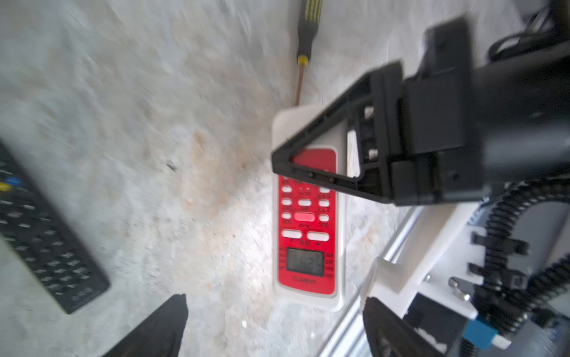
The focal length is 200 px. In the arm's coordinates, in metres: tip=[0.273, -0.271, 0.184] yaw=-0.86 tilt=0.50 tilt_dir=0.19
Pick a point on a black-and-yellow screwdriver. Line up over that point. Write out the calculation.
Black-and-yellow screwdriver: at (308, 30)
Going straight down, the gripper lands at: (238, 226)
Gap right in the picture ≈ 0.087 m
Gap up in the picture ≈ 0.233 m
Picture right, in the arm's axes = (cos(yaw), sin(yaw)) = (cos(-0.86), sin(-0.86)) = (0.652, -0.758)
Picture up, in the arm's axes = (-sin(yaw), cos(yaw)) = (0.758, 0.652)
Move = gap right × picture right + gap up × picture up = 0.087 × (0.652, -0.758) + 0.233 × (0.758, 0.652) = (0.233, 0.086) m
New position = tip + move = (0.273, -0.271) + (0.233, 0.086) = (0.506, -0.185) m
Length of the move = √(0.233² + 0.086²) = 0.248 m
Lined up before moving (within 0.02 m)? 0.248 ≥ 0.02, so no
